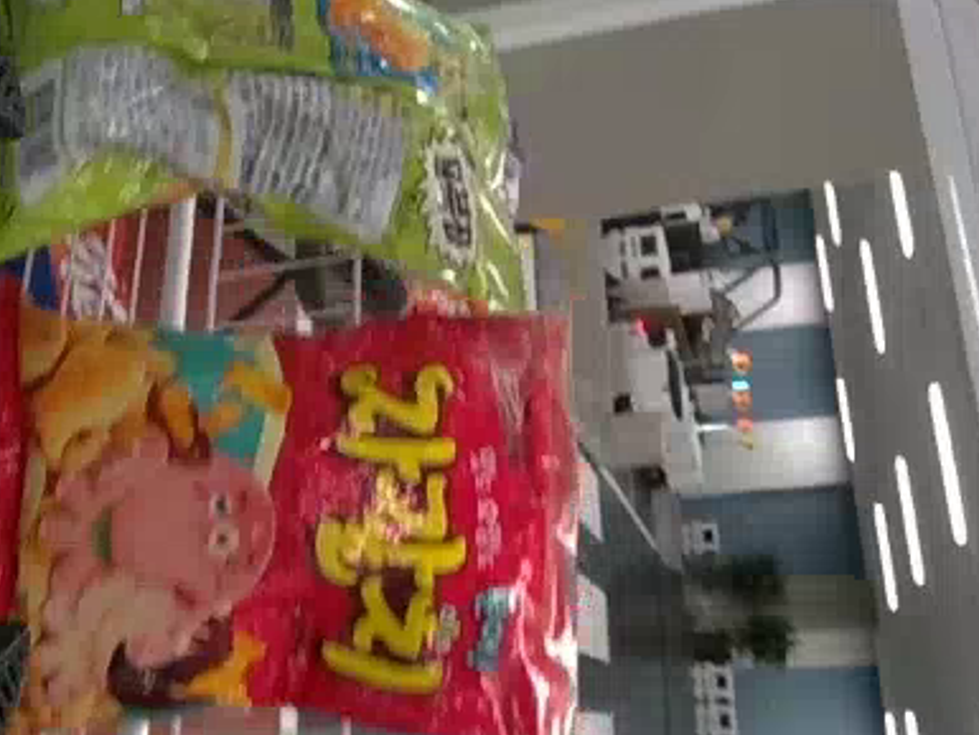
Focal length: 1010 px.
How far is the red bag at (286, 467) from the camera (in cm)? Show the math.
Physical span: about 13.2 cm
Endpoints: (269, 702), (296, 337)
Span in pixels = sqrt((296 - 269)^2 + (702 - 337)^2) = 366 px
Depth = focal length * physical span / span in pixels = 1010 * 13.2 / 366 = 36.4 cm
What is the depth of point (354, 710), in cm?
35.2
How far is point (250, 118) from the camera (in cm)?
35.4
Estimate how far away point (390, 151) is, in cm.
37.3
